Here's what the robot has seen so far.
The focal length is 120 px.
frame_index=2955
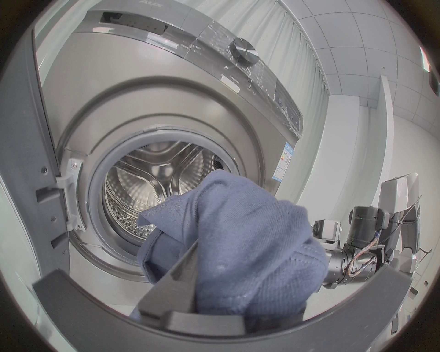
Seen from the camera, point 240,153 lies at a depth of 0.245 m.
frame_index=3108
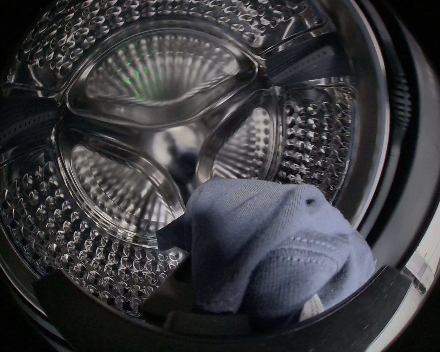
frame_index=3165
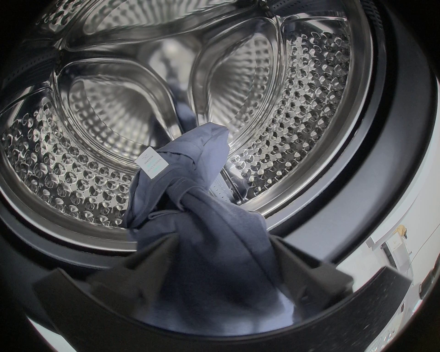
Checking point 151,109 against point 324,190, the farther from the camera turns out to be point 151,109.
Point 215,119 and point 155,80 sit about 0.146 m from each other.
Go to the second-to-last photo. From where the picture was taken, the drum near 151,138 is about 0.169 m away.
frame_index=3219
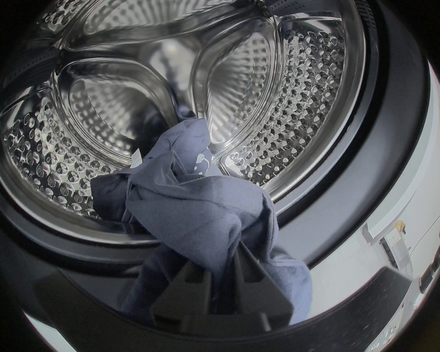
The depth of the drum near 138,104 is 0.177 m.
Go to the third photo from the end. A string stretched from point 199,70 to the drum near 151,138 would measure 0.140 m.
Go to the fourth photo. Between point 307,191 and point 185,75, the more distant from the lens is point 185,75.
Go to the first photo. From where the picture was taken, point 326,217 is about 1.623 m away.
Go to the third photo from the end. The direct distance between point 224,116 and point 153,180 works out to 0.170 m.
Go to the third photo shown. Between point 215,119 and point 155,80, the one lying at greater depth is point 215,119.
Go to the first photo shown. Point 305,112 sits 1.290 m from the camera.
